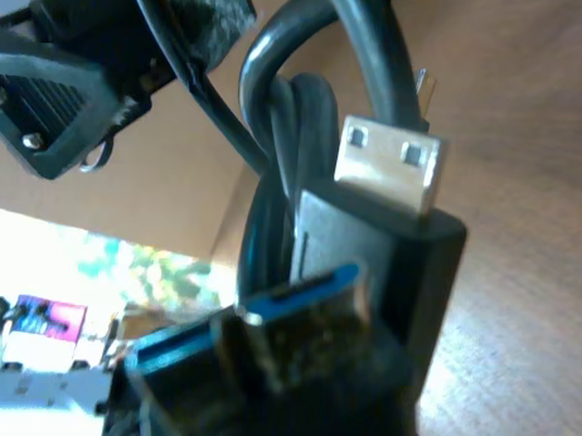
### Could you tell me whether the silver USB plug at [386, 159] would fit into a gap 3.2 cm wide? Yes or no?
yes

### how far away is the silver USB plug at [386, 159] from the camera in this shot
91 mm

